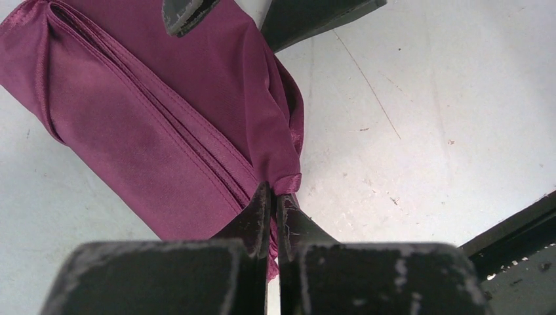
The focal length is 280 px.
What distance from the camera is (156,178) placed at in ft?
0.695

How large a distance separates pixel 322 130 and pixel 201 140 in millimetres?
90

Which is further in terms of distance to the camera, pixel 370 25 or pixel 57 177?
pixel 57 177

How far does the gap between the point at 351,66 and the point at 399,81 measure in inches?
1.44

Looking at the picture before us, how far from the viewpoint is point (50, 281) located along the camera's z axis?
0.235 m

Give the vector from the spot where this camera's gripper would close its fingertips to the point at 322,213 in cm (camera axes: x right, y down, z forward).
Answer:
(3.5, 2.4, 6.6)

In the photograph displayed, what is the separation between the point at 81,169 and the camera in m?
0.223

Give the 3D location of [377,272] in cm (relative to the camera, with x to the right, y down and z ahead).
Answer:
(1.1, 1.3, 3.1)

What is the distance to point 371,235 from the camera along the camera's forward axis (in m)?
0.214

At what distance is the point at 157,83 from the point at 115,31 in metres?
0.049

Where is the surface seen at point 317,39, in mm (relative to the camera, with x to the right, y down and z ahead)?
(27, -86, 202)

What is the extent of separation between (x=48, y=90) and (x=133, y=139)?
7.2 cm

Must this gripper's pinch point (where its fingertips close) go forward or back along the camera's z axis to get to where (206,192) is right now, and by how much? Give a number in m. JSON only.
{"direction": "forward", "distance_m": 0.061}

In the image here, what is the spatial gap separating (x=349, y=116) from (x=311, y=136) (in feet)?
0.102

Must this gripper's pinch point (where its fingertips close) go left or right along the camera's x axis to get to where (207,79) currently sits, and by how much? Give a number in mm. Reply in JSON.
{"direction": "left", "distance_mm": 51}

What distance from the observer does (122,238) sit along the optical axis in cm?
22.7

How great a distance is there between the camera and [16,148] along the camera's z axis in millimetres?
225

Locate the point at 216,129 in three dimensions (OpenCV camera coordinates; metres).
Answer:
(-0.047, -0.022, 0.208)

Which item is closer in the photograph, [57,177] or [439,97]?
[439,97]

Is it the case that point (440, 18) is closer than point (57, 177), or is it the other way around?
point (440, 18)

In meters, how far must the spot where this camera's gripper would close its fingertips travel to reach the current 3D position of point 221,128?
0.083

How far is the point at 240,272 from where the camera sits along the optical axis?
0.037 meters

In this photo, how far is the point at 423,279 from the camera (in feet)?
0.101

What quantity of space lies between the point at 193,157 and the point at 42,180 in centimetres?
13.1

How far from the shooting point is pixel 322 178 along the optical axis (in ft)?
0.696
